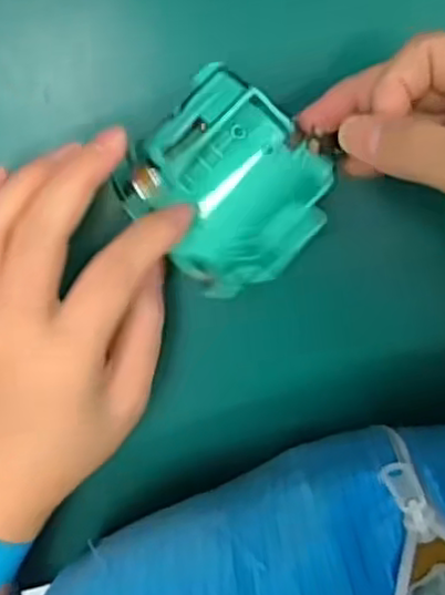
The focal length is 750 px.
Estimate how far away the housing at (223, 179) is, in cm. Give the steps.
Edge pixels: (157, 126), (301, 252)
Real size ~ 8.2 cm
Apparent size = sqrt((301 - 157)**2 + (252 - 126)**2) = 191 px
Distance from the camera = focal length * real size / apparent size = 750 * 8.2 / 191 = 32.2 cm
